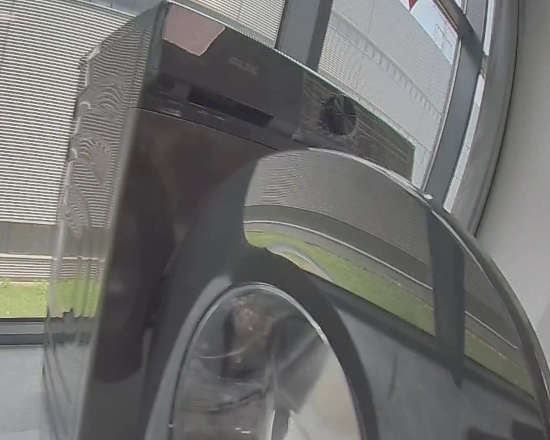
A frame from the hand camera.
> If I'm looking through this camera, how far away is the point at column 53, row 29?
73 cm
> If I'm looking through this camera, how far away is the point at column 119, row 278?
36 cm
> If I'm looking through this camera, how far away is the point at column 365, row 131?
59 cm
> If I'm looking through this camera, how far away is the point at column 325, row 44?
126 cm
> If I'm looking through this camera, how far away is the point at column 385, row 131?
63 cm
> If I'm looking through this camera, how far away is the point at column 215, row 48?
37 cm
